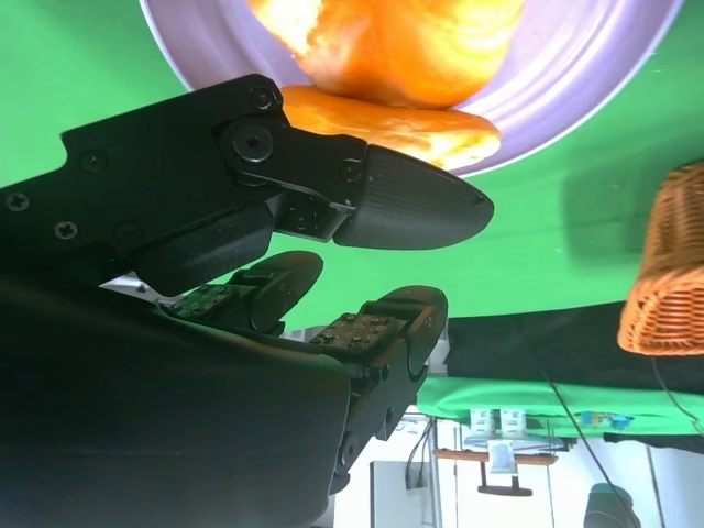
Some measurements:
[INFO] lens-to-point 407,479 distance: 46 inches
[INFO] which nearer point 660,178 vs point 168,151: point 168,151
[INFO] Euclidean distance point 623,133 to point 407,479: 45 inches
